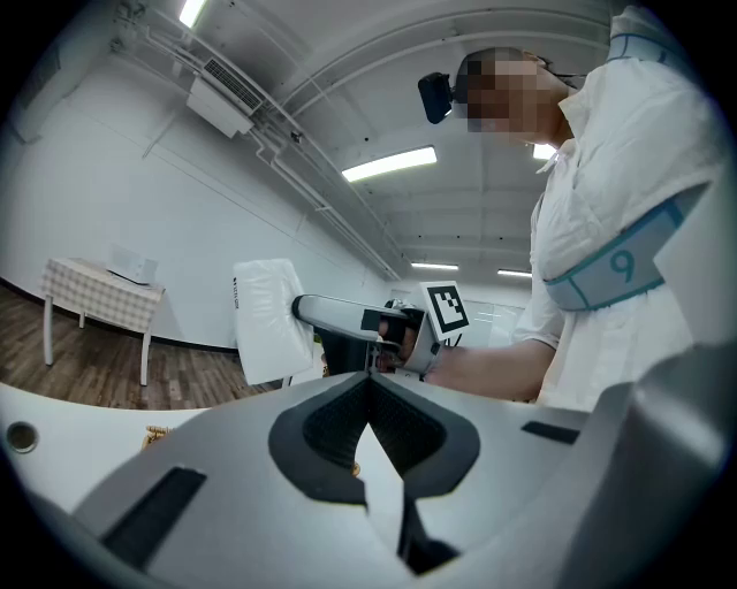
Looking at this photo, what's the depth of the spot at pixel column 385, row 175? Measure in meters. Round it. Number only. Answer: 2.8
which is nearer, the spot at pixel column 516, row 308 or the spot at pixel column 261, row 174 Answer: spot at pixel column 261, row 174
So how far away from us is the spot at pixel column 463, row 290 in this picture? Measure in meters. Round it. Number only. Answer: 4.6
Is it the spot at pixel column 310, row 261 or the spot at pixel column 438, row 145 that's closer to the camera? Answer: spot at pixel column 438, row 145
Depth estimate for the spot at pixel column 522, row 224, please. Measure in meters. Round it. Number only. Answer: 2.8
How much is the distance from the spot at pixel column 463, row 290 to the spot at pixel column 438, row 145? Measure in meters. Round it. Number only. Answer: 3.7
